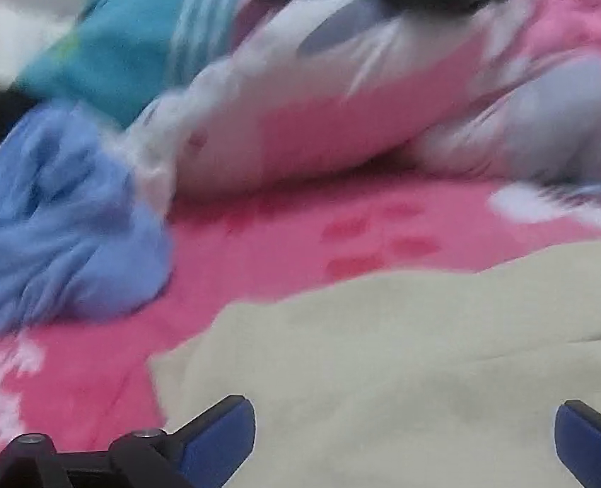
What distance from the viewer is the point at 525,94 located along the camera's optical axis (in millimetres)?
573

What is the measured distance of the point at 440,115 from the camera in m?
0.596

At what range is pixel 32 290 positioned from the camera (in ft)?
1.221

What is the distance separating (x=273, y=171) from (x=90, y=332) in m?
0.306

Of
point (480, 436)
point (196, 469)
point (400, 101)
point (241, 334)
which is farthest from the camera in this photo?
point (400, 101)

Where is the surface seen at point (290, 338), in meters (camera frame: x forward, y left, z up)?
(0.257, 0.006, -0.046)

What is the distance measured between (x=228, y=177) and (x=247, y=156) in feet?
0.125

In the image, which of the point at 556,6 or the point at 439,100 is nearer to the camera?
the point at 439,100

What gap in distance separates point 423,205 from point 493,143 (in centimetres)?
11.8

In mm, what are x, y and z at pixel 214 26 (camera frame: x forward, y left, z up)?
(655, 122, 285)

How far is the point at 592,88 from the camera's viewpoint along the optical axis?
1.753 ft

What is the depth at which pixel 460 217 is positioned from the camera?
0.514 meters

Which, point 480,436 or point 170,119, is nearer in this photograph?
point 480,436

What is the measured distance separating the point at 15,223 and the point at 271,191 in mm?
324

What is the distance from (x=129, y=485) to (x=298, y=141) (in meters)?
0.518

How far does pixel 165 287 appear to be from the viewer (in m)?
0.430

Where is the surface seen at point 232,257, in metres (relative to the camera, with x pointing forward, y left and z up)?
(0.479, 0.061, -0.012)

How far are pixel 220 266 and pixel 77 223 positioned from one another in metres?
0.133

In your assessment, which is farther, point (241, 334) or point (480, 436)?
point (241, 334)

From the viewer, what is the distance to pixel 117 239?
0.400 meters

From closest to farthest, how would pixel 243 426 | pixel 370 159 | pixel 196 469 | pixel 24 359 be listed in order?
pixel 196 469 → pixel 243 426 → pixel 24 359 → pixel 370 159

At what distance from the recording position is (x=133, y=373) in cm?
30.2

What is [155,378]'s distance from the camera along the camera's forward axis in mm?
273
